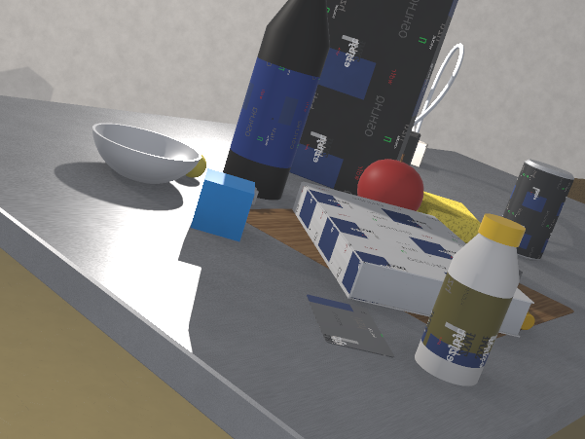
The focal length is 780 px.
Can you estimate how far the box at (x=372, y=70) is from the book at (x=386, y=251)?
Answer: About 15.6 in, straight-line.
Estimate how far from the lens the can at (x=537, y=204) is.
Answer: Somewhere near 39.7 in.
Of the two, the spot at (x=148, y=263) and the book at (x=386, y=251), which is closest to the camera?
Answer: The spot at (x=148, y=263) is in front.
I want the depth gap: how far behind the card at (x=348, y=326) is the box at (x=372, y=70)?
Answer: Approximately 17.0 in.
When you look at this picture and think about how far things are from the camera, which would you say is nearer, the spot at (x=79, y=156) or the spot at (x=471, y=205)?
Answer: It looks like the spot at (x=79, y=156) is nearer.
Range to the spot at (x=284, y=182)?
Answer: About 36.1 in.
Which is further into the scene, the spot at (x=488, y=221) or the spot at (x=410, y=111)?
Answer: The more distant is the spot at (x=410, y=111).
